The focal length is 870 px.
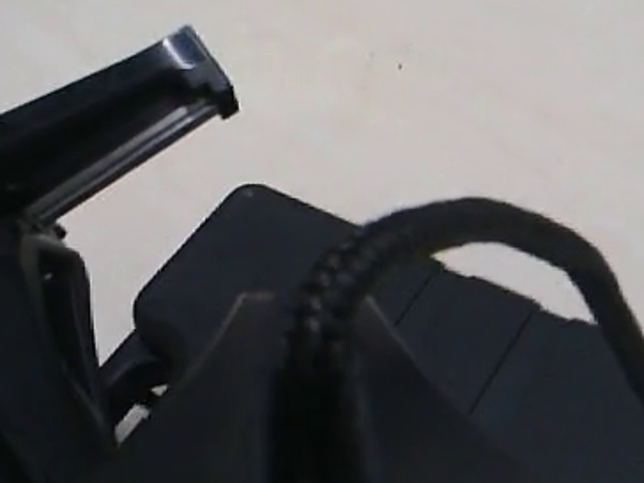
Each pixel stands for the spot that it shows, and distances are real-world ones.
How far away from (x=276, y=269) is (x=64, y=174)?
182 mm

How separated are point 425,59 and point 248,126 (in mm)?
114

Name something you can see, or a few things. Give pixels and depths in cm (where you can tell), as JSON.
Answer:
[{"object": "case", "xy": [597, 420], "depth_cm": 28.3}, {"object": "cord", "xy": [490, 220]}]

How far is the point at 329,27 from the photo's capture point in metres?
0.56

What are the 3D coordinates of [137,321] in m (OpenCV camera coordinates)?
(-0.074, 0.032, 0.348)

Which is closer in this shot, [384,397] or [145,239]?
[384,397]

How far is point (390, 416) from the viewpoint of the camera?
0.279 feet

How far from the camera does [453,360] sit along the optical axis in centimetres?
30.4

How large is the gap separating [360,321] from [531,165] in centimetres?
35.9

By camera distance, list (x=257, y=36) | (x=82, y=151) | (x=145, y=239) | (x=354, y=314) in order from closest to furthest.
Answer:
(x=354, y=314)
(x=82, y=151)
(x=145, y=239)
(x=257, y=36)

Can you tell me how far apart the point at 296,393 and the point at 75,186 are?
86 mm

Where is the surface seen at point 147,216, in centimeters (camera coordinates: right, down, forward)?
(-9.4, -1.3, 46.9)

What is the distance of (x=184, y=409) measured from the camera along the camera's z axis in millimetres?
86

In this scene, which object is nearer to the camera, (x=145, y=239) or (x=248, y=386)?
(x=248, y=386)

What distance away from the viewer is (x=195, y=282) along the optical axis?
345 millimetres

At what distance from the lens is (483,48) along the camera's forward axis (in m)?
0.52

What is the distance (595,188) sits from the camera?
43.1cm

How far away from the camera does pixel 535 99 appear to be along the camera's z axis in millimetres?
480
